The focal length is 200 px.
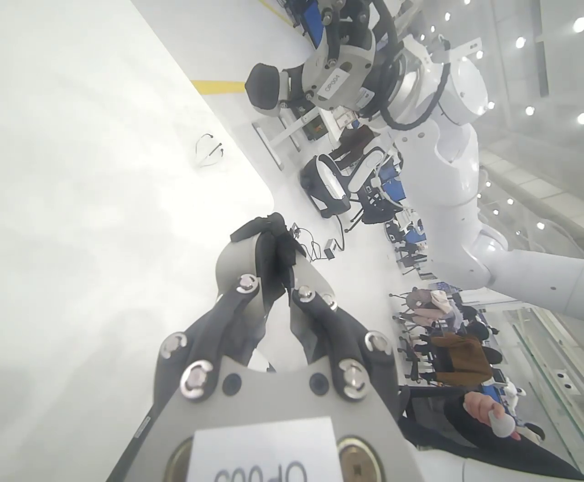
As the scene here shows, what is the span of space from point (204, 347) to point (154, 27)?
2.091 m

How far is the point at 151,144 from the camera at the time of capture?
0.311m

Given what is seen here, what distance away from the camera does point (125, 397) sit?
20.1 cm

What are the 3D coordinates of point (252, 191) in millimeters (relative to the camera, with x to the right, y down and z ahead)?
(-65, -113, 473)

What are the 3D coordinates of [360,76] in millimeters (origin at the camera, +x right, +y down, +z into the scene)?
(81, -166, 207)

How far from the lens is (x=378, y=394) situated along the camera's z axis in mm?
61

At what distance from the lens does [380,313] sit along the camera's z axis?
2.921m

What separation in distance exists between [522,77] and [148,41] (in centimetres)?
662.4

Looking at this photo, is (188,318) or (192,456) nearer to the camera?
(192,456)

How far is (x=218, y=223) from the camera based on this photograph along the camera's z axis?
36.4 cm

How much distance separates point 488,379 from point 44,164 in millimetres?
3735

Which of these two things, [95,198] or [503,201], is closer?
[95,198]

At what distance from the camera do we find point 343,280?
2.314m

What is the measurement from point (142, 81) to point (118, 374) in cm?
41.9

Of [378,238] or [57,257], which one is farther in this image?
[378,238]

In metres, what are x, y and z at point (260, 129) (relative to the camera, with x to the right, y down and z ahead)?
(-0.195, -1.037, 1.926)

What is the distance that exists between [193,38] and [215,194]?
2048 millimetres

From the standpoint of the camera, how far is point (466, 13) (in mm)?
4093

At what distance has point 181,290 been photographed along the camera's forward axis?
0.276 metres

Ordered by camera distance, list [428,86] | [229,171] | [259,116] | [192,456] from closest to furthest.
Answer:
[192,456] < [428,86] < [229,171] < [259,116]

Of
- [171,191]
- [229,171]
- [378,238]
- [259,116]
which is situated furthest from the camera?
[378,238]

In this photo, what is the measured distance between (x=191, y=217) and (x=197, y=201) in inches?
1.37

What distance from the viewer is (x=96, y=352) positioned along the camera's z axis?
0.195 metres
